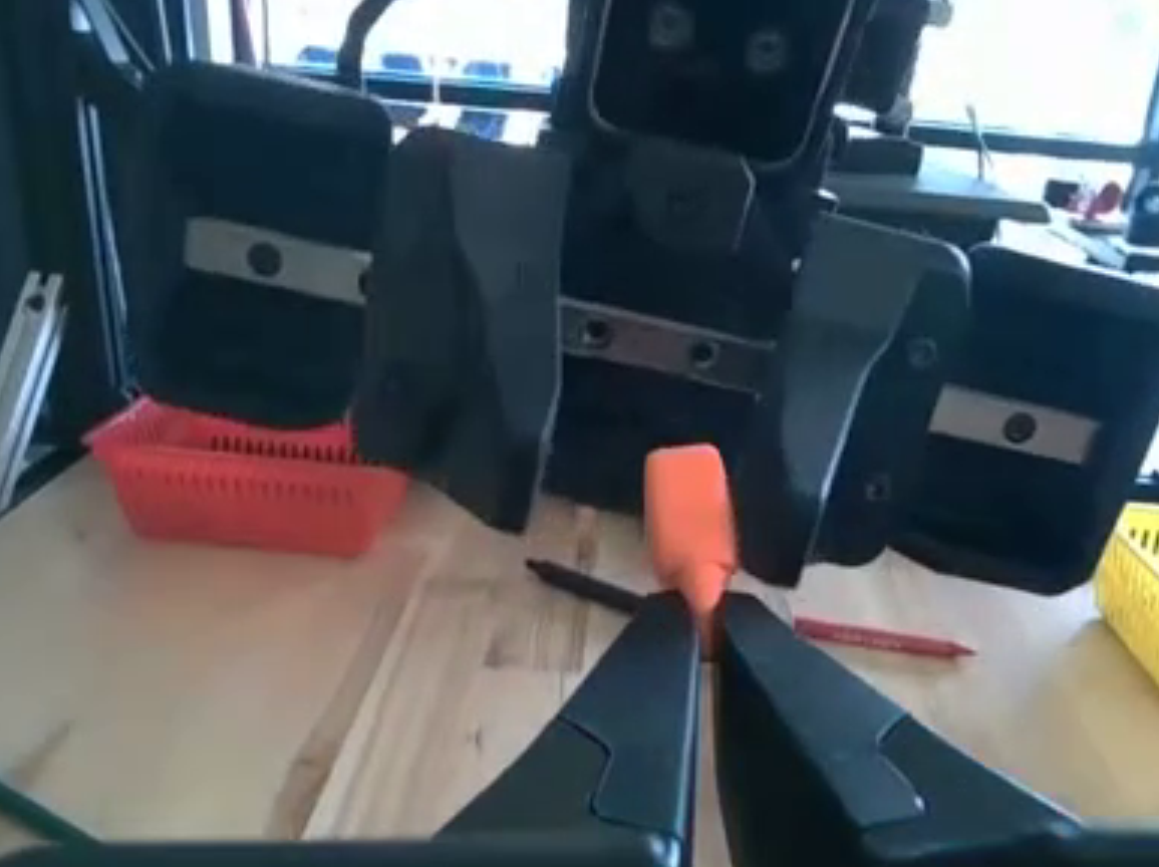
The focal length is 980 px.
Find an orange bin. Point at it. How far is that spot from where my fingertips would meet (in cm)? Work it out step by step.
Where the fingertips would meet: at (712, 634), depth ~ 10.9 cm
Orange bin: at (221, 483), depth ~ 47.8 cm
Ahead = object depth - fingertip depth = 47.8 - 10.9 = 36.9 cm
Right of the fingertips ~ -20.5 cm
Down from the fingertips ~ -1.1 cm
Distance = sqrt(ahead**2 + right**2 + down**2) = sqrt(36.9**2 + (-20.5)**2 + (-1.1)**2) = 42.2 cm
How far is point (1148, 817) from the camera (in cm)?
37.1
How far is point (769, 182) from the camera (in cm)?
16.8
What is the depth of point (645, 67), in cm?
16.6
